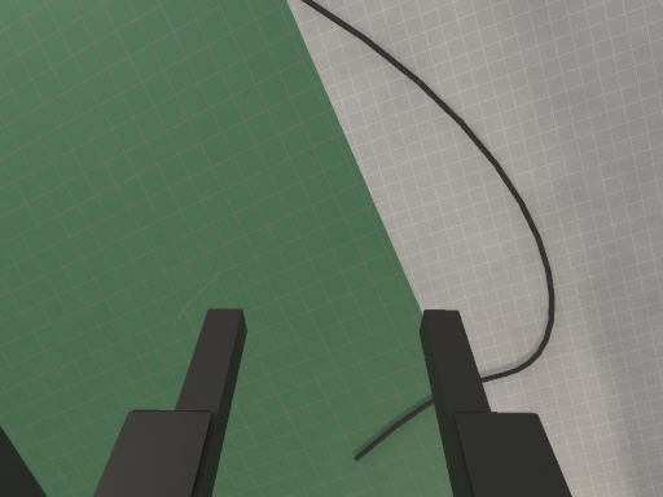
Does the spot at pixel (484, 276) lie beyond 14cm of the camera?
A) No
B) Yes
B
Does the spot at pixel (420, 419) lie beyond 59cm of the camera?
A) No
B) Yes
A
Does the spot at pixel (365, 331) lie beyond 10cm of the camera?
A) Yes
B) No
A
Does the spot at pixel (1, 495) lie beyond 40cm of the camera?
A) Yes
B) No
A
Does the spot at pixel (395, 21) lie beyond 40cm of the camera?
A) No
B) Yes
A
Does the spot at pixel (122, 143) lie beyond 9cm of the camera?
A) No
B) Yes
B
